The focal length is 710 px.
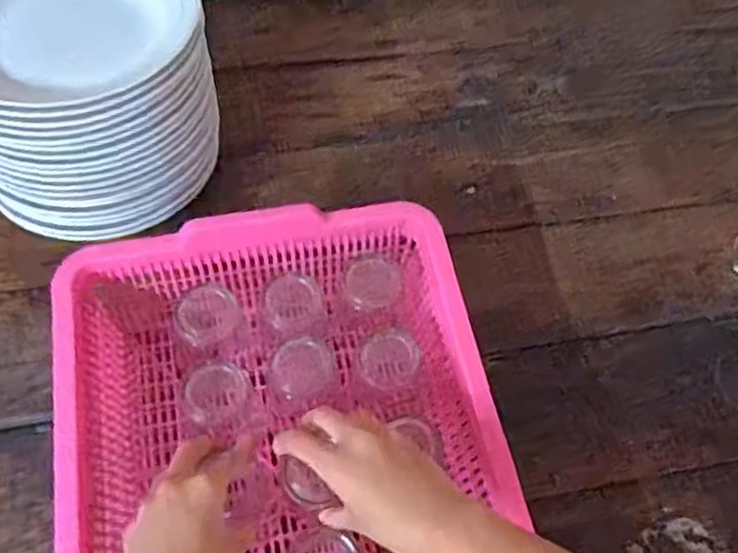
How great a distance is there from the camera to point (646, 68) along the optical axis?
86.0 cm

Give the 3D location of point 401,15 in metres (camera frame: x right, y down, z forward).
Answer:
(0.046, -0.359, 0.960)

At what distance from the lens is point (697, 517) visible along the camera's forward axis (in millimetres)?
613

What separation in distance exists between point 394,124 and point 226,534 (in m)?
0.529

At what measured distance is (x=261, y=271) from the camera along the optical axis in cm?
57.4

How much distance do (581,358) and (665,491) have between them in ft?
0.453

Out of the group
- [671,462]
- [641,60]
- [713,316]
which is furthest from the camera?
[641,60]

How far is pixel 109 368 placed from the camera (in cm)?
60.3

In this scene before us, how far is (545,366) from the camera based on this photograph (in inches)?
26.74

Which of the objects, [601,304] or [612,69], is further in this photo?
[612,69]

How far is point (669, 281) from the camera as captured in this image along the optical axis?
2.410ft

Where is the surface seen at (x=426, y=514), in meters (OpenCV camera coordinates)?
(0.034, 0.138, 0.412)

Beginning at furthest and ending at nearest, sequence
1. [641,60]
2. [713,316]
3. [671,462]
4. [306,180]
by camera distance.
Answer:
[641,60]
[306,180]
[713,316]
[671,462]

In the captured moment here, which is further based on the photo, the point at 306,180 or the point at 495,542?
the point at 306,180

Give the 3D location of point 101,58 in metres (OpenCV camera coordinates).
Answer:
(-0.241, -0.198, 0.644)

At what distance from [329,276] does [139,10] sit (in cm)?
30.1

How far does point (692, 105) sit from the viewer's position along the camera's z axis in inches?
33.25

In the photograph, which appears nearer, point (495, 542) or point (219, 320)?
point (495, 542)

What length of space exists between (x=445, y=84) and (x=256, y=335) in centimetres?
43.7

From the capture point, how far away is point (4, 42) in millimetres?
617

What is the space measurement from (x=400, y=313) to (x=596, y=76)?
479 mm

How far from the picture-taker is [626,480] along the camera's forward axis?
62.5 centimetres

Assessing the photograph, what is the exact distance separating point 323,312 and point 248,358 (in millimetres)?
69
